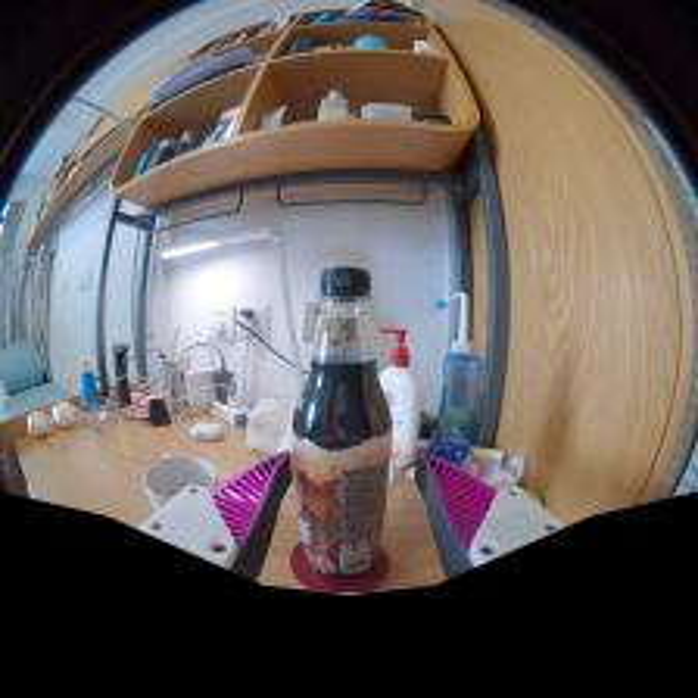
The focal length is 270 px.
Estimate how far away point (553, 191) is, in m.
0.21
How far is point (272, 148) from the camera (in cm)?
36.9
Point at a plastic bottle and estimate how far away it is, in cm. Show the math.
Position in the image: (341, 444)
Opposite edges: (293, 418), (390, 426)
Span in the image = √((390 − 293)² + (426 − 418)²) = 97 px
Actual span ≈ 5.0 cm
Depth = focal length × actual span ÷ span in the image = 270 × 5.0 ÷ 97 = 13.9 cm
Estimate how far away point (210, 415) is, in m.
0.54
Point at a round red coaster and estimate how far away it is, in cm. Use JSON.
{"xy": [300, 571], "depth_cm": 17.1}
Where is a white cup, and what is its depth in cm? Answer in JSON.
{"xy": [166, 475], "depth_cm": 21.1}
